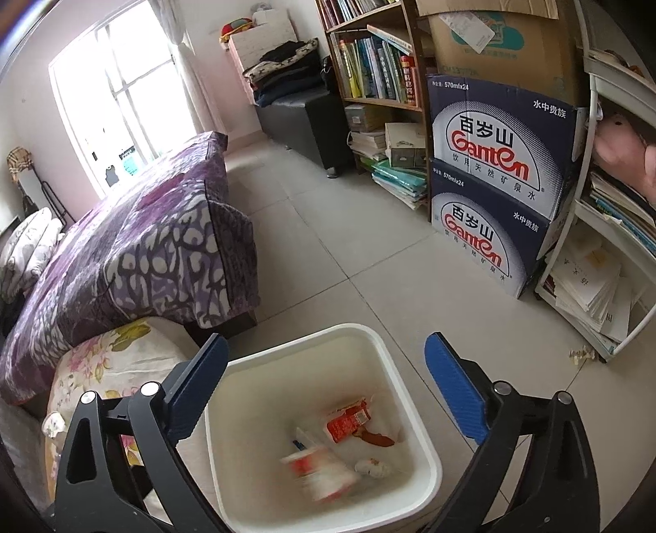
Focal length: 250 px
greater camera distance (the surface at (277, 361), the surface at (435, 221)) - The surface at (435, 221)
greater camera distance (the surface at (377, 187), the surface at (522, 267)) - The surface at (377, 187)
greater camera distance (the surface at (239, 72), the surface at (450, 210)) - The surface at (239, 72)
